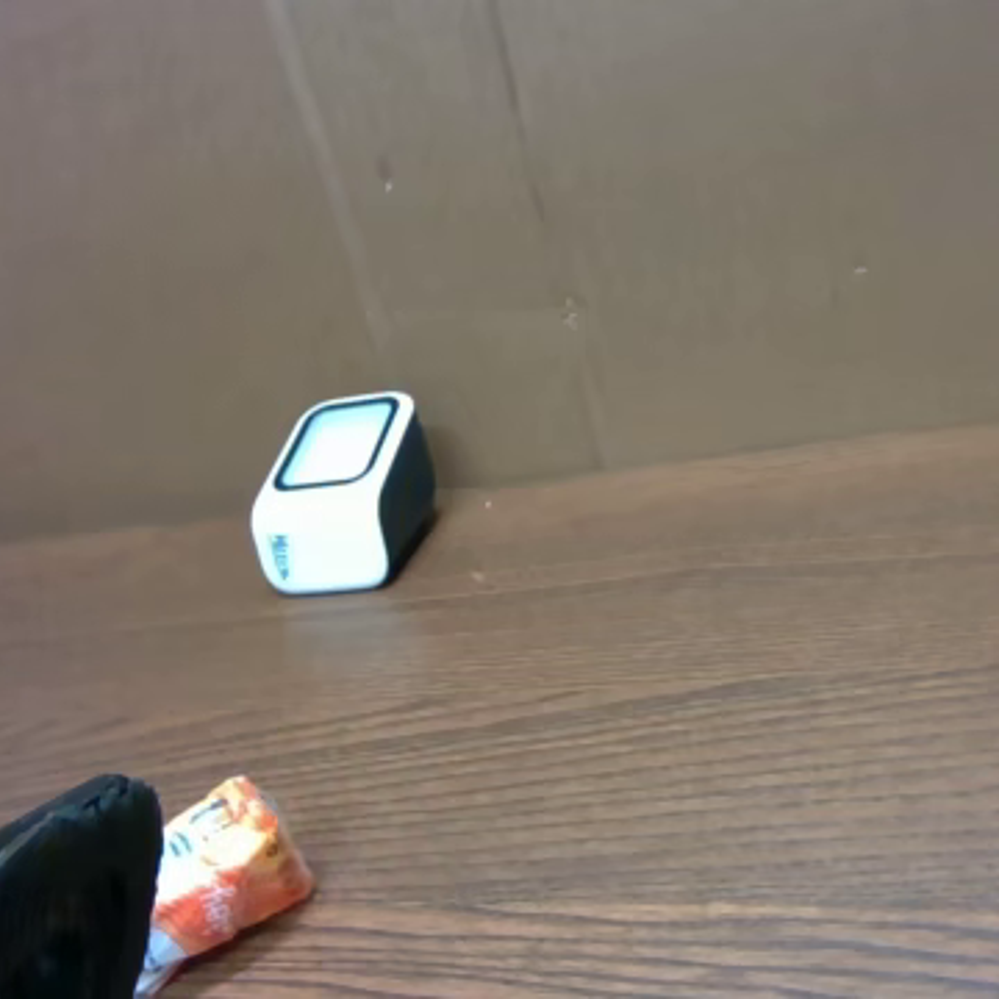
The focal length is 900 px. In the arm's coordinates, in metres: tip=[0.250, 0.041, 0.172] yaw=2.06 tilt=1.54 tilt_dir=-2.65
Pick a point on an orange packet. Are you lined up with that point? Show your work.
Orange packet: pixel (234, 875)
Going straight down, the gripper lands: below the picture
Gap right in the picture ~ -0.171 m
Gap up in the picture ~ 0.152 m
Picture right, in the arm's axes = (cos(yaw), sin(yaw)) = (cos(2.06), sin(2.06)) = (-0.470, 0.883)
Picture up, in the arm's axes = (-sin(yaw), cos(yaw)) = (-0.883, -0.470)
Move = gap right * picture right + gap up * picture up = -0.171 * (-0.470, 0.883) + 0.152 * (-0.883, -0.470) = (-0.054, -0.222) m
New position = tip + move = (0.250, 0.041) + (-0.054, -0.222) = (0.196, -0.181) m
Length of the move = sqrt((-0.054)**2 + (-0.222)**2) = 0.228 m
Lined up (within 0.02 m)? 0.228 >= 0.02, so no
